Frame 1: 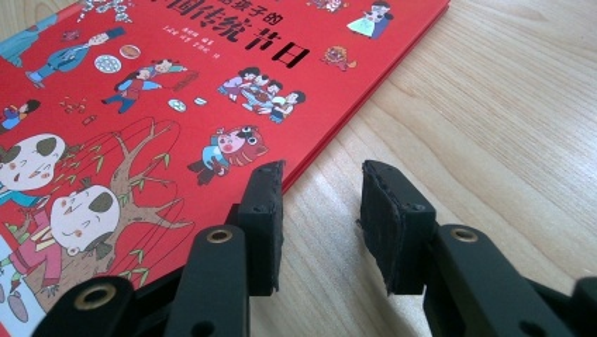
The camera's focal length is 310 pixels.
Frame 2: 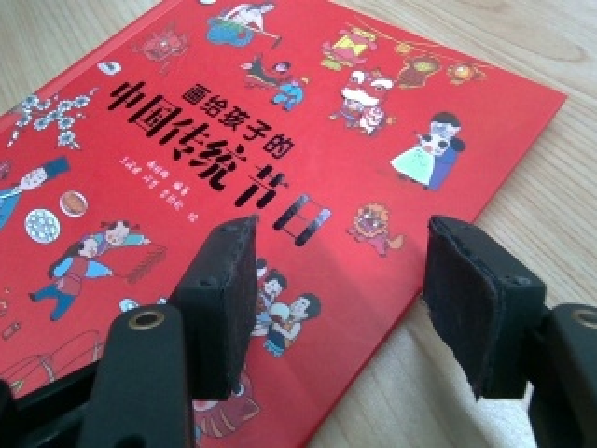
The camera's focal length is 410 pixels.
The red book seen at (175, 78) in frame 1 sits 139 millimetres from the camera.
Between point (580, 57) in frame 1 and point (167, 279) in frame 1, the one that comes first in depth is point (167, 279) in frame 1.
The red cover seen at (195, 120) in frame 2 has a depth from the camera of 152 millimetres.
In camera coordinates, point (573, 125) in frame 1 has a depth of 126 millimetres.
